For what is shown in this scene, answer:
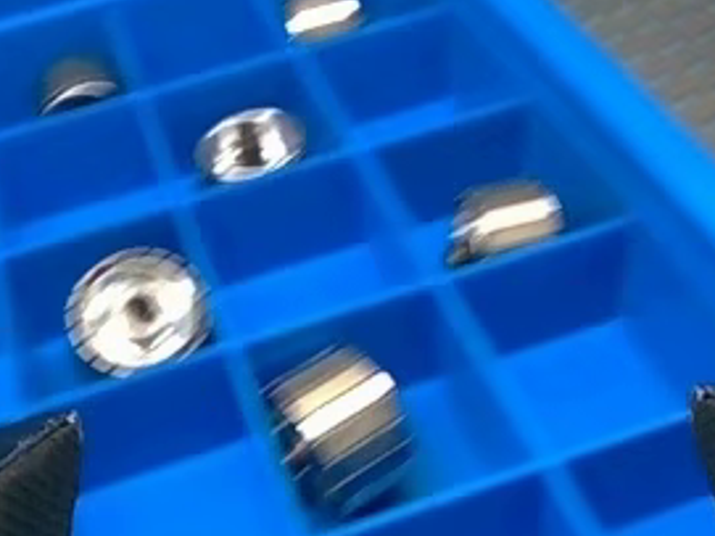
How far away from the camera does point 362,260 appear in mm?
306

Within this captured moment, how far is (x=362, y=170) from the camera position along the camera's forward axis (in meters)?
0.297

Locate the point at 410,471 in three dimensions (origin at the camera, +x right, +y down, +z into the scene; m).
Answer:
(0.012, 0.049, 0.252)

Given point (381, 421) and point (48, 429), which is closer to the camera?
point (48, 429)

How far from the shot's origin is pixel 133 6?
361mm

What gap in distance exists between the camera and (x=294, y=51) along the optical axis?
33.8 centimetres

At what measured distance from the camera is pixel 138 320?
26.1 cm

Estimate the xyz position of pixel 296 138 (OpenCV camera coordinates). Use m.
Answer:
(-0.019, -0.039, 0.319)

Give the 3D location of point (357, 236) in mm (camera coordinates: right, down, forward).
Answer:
(0, -9, 309)

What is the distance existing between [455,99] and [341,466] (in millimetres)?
157

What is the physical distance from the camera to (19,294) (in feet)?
0.904

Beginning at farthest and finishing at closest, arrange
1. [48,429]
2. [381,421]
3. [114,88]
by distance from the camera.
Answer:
1. [114,88]
2. [381,421]
3. [48,429]

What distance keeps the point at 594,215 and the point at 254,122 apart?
10.8 centimetres

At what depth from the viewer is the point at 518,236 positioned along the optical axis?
0.885 feet

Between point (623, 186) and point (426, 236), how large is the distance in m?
0.065

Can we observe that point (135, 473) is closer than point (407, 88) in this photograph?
Yes

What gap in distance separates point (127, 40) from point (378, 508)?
19.8 cm

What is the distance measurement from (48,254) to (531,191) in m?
0.129

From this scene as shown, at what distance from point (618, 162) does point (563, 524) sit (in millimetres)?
96

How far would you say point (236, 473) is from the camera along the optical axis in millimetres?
254

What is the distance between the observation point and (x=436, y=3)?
0.347 metres

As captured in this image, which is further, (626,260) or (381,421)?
(626,260)

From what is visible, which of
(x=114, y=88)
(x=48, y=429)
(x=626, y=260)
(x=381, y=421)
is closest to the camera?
(x=48, y=429)
